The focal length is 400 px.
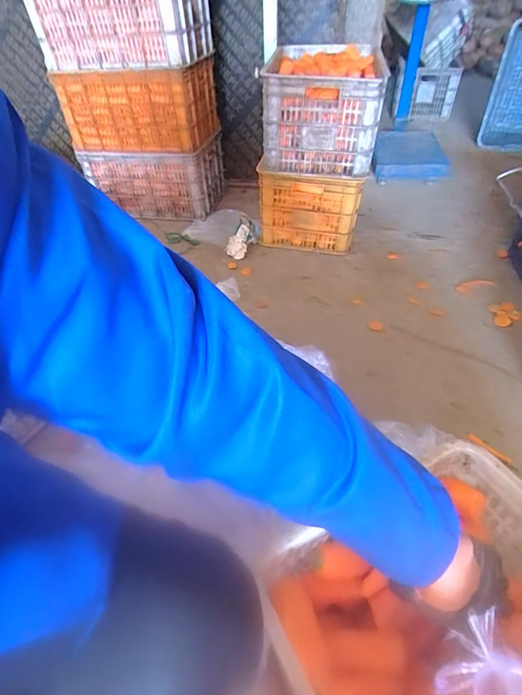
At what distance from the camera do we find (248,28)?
5.673 ft

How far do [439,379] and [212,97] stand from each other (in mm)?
1433

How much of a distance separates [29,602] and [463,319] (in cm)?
118.6

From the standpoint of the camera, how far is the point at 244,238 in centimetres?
148.5

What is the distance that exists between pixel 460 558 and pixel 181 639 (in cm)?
26.1

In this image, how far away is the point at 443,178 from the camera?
1792mm

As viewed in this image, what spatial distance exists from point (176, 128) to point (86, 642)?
1.589m

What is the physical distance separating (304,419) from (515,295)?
4.024 feet

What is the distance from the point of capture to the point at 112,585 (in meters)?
0.257

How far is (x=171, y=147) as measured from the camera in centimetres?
150.4

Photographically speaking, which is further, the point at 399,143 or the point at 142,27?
the point at 399,143

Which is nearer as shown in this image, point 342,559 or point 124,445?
point 124,445

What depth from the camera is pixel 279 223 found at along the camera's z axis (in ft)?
4.695

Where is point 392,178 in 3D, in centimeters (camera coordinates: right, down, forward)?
(58.0, -74.3, 178.0)

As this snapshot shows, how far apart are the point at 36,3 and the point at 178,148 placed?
63.0 cm

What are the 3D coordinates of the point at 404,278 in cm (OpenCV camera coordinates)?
(47.4, -23.0, 134.0)

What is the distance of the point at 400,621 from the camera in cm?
48.8

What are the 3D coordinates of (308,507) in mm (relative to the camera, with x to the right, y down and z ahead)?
(36, 121, 305)

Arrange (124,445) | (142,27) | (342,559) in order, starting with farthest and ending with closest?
(142,27), (342,559), (124,445)

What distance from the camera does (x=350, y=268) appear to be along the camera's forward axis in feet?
4.709

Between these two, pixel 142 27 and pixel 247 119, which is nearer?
pixel 142 27

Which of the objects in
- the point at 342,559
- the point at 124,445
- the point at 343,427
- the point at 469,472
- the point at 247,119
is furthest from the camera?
the point at 247,119

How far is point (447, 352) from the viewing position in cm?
108.1
